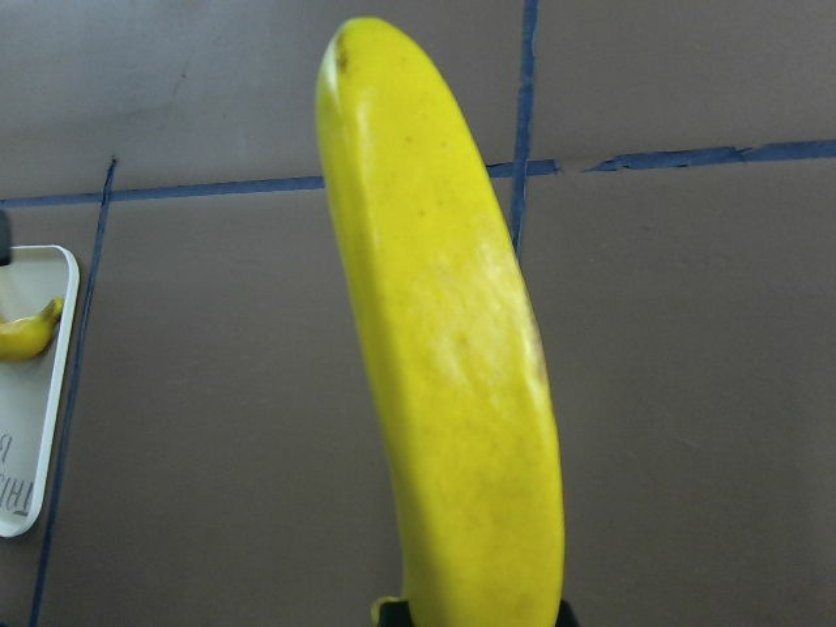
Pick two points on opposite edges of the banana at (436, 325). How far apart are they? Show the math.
Real size ≈ 3.6 cm
Edges: (361, 340), (530, 308)
Size in pixels = √((530 − 361)² + (340 − 308)²) = 172 px
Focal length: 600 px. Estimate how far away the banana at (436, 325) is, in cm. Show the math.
Distance = focal length × real size / size in pixels = 600 × 3.6 / 172 = 12.6 cm
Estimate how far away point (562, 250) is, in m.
0.378
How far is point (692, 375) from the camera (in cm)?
33.6
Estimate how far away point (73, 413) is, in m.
0.543
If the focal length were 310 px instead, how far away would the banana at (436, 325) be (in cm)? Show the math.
Distance = focal length × real size / size in pixels = 310 × 3.6 / 172 = 6.5 cm
